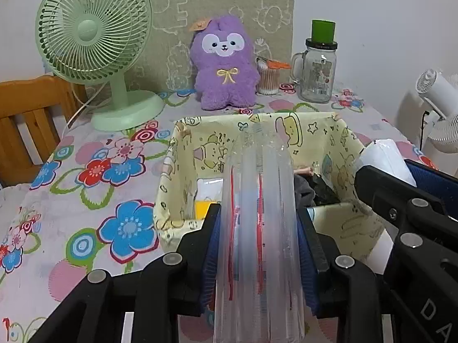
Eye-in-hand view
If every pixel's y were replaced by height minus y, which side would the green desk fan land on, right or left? left
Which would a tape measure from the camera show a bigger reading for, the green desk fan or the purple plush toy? the purple plush toy
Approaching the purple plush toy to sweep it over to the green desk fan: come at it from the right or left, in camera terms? right
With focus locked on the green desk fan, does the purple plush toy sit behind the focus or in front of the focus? behind the focus
